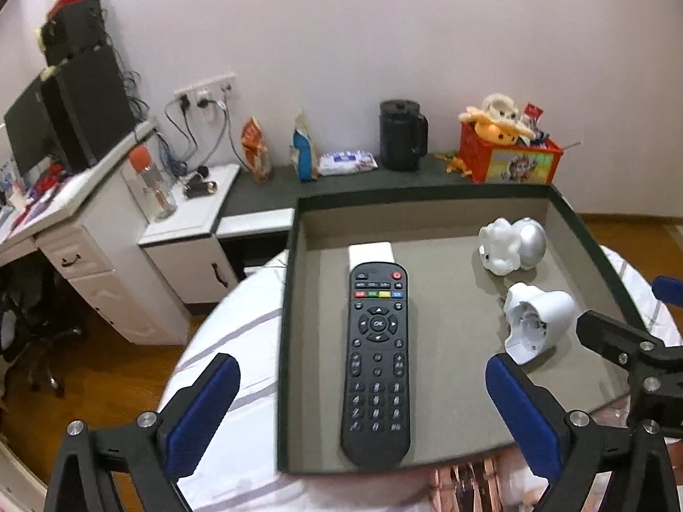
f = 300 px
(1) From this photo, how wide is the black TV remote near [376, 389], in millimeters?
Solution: 43 millimeters
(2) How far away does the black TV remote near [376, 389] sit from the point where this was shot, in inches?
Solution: 7.2 inches
